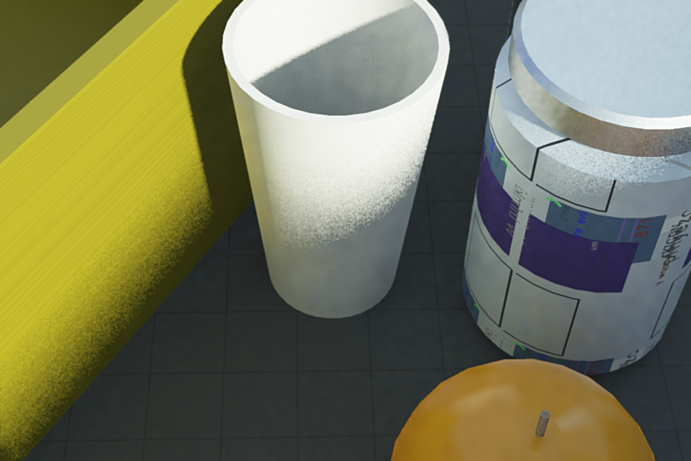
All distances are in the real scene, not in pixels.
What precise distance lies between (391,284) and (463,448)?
12.1cm

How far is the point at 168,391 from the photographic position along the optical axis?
0.400 m

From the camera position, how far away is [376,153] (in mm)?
343

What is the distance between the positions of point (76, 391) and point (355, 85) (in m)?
0.140

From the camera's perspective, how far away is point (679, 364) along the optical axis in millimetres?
410

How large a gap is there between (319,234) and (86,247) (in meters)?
0.073

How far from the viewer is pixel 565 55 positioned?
32.4 cm

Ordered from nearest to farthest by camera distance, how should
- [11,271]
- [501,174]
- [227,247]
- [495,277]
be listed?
[11,271]
[501,174]
[495,277]
[227,247]

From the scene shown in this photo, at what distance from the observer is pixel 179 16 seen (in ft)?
1.142

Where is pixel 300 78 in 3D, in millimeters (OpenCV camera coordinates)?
(-15, -51, 393)

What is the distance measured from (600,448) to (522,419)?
0.022 meters

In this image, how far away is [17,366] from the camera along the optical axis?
35.4 cm

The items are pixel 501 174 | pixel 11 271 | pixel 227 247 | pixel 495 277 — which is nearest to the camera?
pixel 11 271

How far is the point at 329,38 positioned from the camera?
384 millimetres

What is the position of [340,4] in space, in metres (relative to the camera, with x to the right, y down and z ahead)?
(-0.002, -0.072, 0.375)

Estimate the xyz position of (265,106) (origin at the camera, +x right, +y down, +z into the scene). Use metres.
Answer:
(-0.023, -0.035, 0.331)

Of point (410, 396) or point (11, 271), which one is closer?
point (11, 271)

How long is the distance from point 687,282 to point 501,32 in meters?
0.147

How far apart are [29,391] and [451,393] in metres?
0.134

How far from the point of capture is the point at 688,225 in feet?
1.134

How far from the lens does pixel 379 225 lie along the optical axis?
37.8cm

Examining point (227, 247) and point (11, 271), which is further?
point (227, 247)
